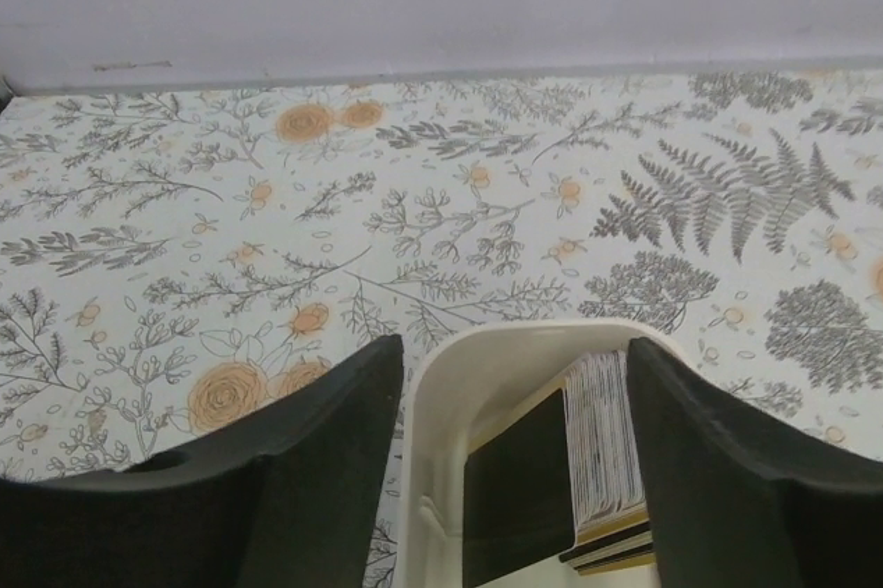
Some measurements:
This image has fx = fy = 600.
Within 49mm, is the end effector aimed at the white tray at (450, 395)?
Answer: Nope
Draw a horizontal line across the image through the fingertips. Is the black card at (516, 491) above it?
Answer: Nope
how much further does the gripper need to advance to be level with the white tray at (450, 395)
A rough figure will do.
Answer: 4cm
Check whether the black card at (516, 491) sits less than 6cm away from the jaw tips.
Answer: Nope
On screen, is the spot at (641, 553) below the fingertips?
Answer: Yep
